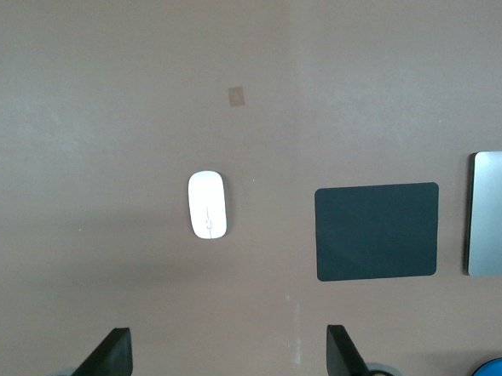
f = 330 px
What advance is still needed to bring the fingertips level with the white mouse at (206, 187)? In meters, please. Use a full sentence. Answer: Along the tool axis, the white mouse at (206, 187) sits beyond the tool tip by 0.383 metres.
Where's the white mouse at (206, 187) relative to the claw, left or right? Use a full sentence. Answer: Measured against the claw, the white mouse at (206, 187) lies left.
